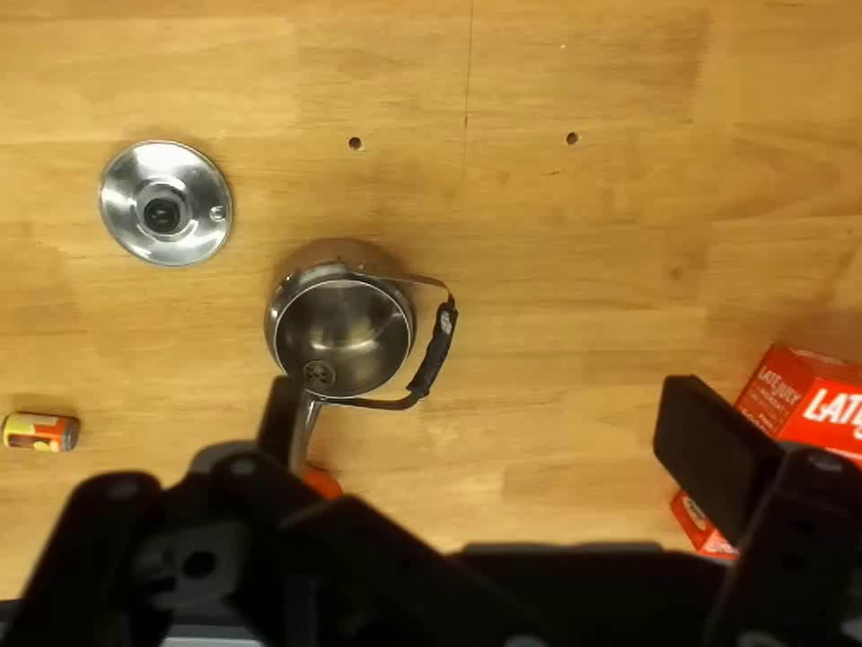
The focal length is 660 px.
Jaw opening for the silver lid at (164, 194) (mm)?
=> Approx. 93 mm
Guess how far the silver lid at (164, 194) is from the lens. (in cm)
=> Approx. 47 cm
